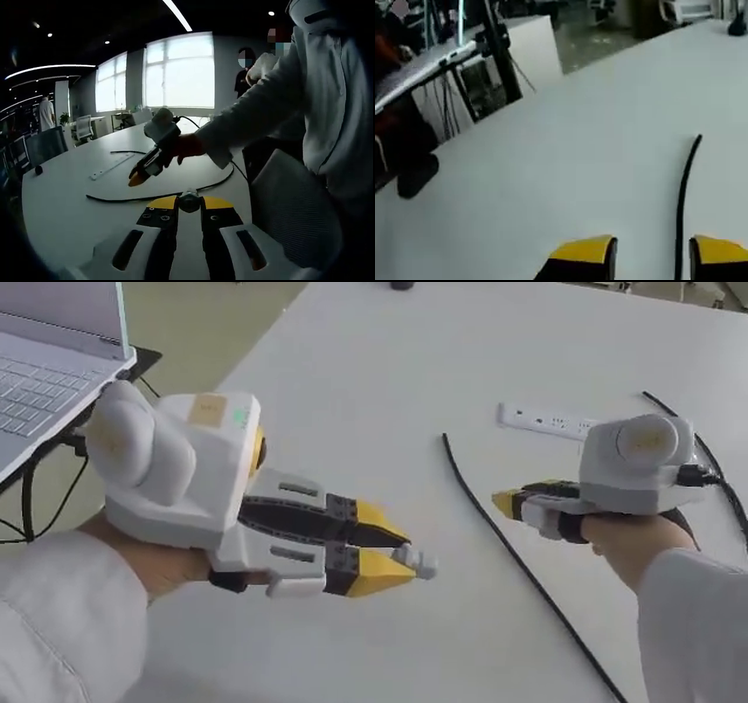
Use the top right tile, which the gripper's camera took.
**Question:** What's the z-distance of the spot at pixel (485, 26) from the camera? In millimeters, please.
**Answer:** 538 mm.

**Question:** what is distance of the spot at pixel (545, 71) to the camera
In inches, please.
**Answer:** 74.9 in.

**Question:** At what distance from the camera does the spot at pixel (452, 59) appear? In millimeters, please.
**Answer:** 426 mm.

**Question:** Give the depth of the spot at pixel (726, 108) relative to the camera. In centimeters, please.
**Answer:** 31.6 cm.

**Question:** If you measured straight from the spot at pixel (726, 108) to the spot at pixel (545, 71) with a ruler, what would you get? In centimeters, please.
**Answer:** 169.9 cm.

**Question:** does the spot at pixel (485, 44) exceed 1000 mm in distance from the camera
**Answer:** No.

